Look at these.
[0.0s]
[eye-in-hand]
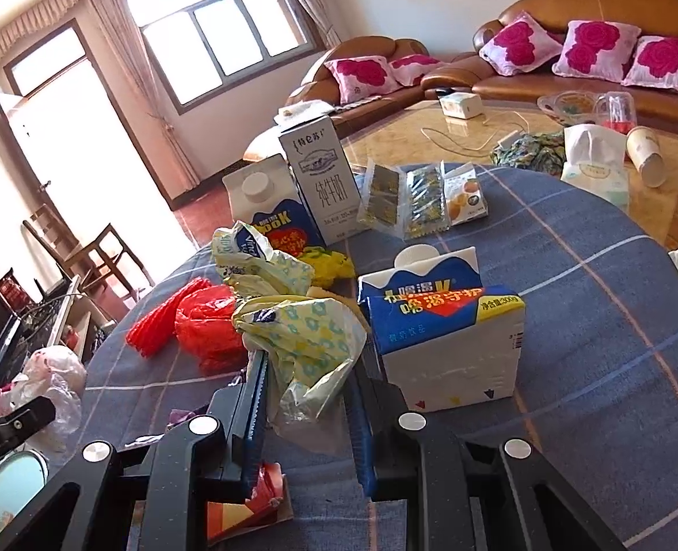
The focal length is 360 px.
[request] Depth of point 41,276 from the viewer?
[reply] It's 5.4 ft away.
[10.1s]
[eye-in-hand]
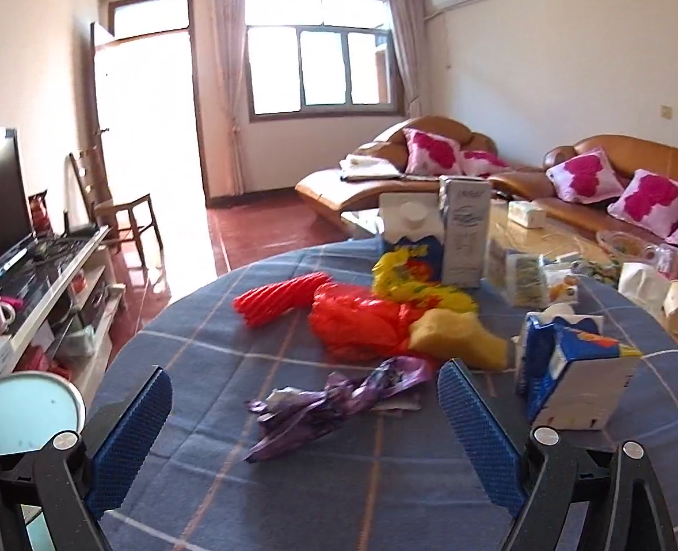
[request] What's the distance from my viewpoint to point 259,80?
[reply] Its depth is about 10.6 ft.
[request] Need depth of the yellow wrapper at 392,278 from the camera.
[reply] 1.2 ft.
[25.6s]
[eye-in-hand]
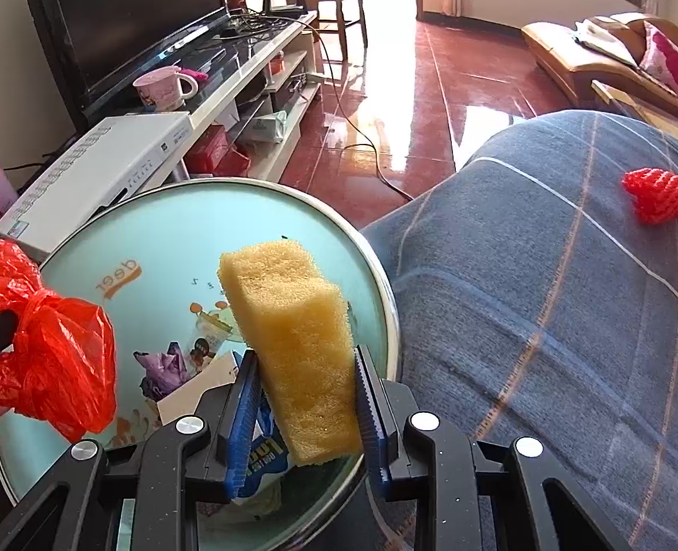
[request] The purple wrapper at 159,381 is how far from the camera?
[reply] It's about 0.8 ft away.
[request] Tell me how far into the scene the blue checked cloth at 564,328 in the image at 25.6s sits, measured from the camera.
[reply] That's 0.4 ft.
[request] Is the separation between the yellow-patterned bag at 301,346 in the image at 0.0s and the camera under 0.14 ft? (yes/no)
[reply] no
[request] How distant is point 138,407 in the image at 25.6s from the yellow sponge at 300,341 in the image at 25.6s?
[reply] 0.8 ft
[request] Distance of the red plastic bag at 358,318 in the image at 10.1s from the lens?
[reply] Roughly 1.0 ft from the viewpoint.
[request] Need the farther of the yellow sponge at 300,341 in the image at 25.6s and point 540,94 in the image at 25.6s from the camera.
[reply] The more distant is point 540,94 in the image at 25.6s.
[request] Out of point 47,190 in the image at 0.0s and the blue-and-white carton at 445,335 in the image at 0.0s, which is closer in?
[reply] The blue-and-white carton at 445,335 in the image at 0.0s.
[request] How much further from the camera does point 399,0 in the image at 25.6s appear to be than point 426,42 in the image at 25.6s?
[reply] About 1.2 ft.
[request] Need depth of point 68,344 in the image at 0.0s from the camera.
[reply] It's roughly 3.6 ft from the lens.
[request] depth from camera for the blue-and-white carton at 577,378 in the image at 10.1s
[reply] That's 0.6 ft.
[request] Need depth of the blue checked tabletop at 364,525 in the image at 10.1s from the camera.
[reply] 0.5 ft from the camera.
